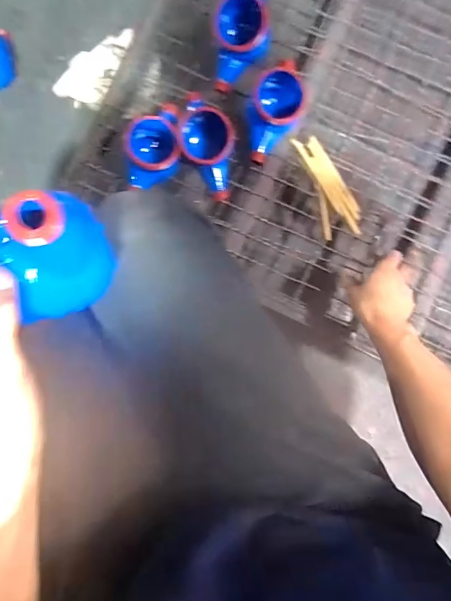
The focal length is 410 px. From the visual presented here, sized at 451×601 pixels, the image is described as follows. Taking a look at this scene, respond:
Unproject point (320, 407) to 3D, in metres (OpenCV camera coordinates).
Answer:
(0.093, 0.103, 0.396)

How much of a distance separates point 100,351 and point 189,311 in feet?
0.289

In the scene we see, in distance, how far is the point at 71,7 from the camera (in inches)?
31.37

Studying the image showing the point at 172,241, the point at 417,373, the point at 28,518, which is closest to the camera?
the point at 28,518

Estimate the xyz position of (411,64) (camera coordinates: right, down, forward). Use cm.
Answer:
(30.7, -38.9, 67.4)

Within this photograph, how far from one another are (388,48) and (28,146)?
2.204 feet

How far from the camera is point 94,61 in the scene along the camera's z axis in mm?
764

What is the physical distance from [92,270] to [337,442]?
0.277 metres

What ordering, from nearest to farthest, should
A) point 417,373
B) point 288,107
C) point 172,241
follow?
point 172,241, point 417,373, point 288,107

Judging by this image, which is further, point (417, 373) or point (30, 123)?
point (30, 123)

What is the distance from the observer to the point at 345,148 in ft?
2.268

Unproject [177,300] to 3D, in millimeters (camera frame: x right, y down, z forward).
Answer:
(-43, 0, 364)

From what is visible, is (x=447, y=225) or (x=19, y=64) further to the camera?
(x=19, y=64)

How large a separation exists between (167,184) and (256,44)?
9.71 inches

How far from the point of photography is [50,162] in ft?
2.583

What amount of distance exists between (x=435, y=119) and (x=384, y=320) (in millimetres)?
409

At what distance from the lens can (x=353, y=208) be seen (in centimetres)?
66.0

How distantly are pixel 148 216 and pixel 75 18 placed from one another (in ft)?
2.299

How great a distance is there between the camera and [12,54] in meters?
0.800

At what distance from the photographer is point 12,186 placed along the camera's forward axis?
780 millimetres

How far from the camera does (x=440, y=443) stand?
38.9 cm

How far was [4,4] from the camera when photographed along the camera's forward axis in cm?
82.8

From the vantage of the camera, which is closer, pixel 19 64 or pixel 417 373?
pixel 417 373
